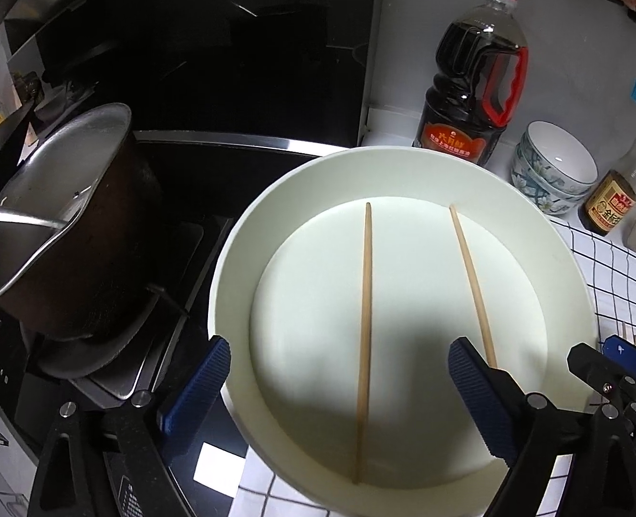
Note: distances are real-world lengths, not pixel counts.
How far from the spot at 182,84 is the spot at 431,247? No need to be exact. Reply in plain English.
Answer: About 0.38 metres.
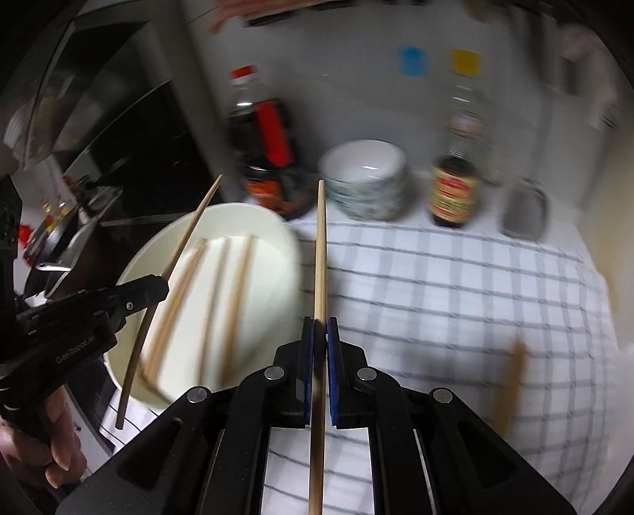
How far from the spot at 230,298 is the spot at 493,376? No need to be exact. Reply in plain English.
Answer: About 0.33 metres.
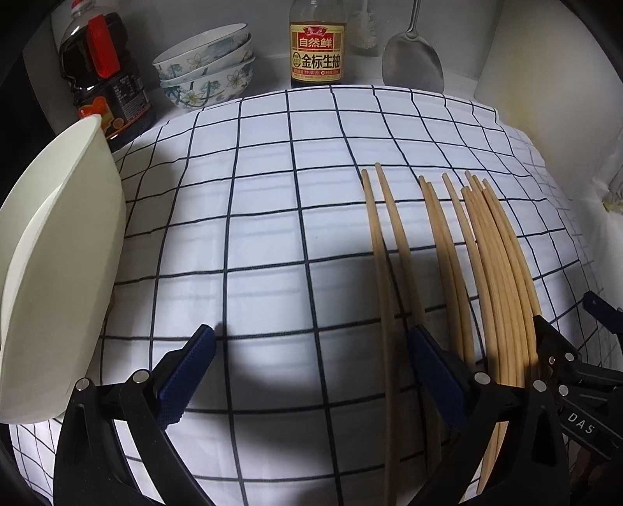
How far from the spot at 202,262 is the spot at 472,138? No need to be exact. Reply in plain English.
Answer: About 0.30 metres.
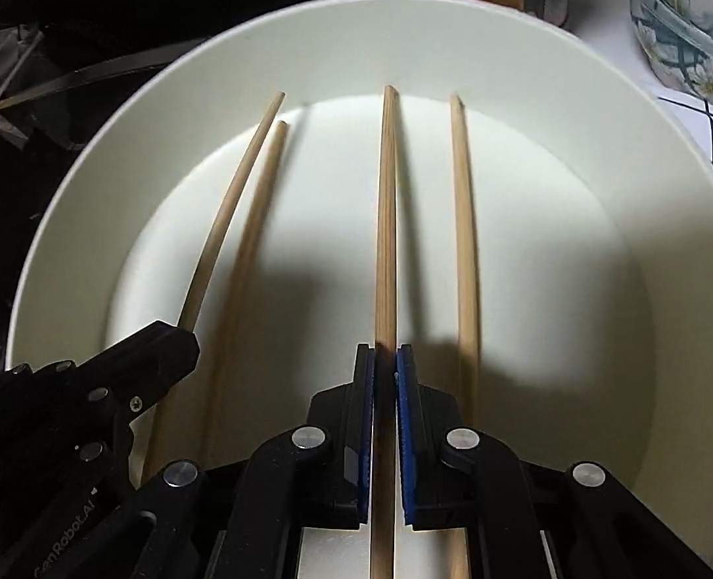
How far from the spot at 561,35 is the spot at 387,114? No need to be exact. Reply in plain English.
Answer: About 0.09 metres.
